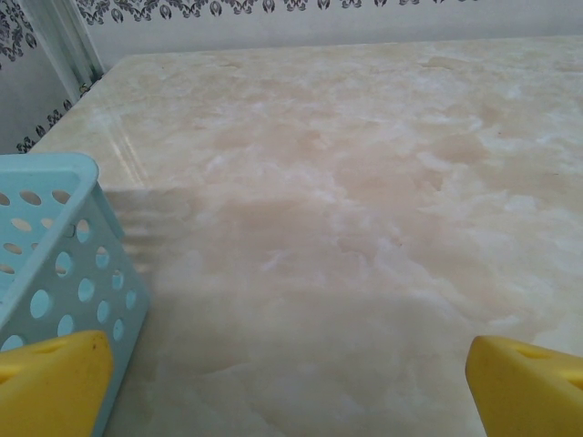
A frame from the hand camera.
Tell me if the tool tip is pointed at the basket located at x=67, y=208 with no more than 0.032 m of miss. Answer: no
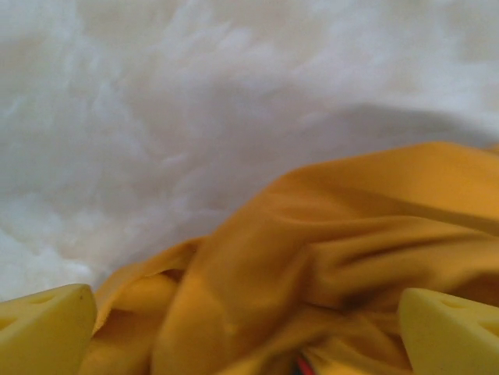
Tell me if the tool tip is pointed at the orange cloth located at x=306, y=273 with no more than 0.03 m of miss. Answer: no
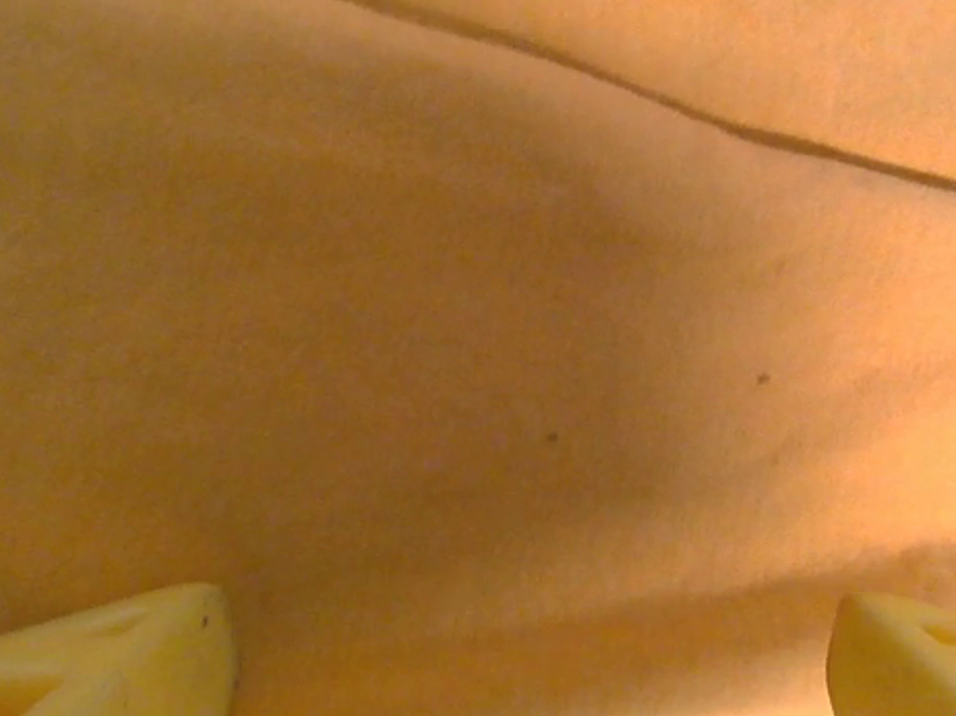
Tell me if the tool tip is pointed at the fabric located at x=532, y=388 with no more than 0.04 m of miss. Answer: yes
